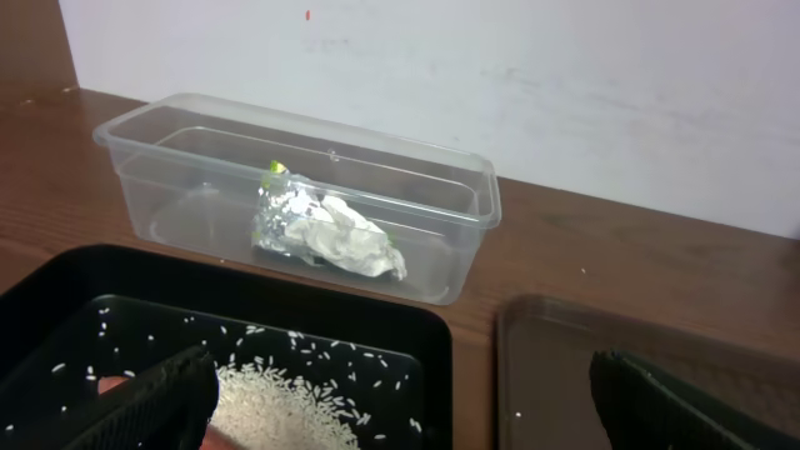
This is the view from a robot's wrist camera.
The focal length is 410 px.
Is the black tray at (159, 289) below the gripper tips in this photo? no
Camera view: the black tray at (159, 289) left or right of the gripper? left
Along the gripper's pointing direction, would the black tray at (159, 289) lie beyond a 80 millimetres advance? yes
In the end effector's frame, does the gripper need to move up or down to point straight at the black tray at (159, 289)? down
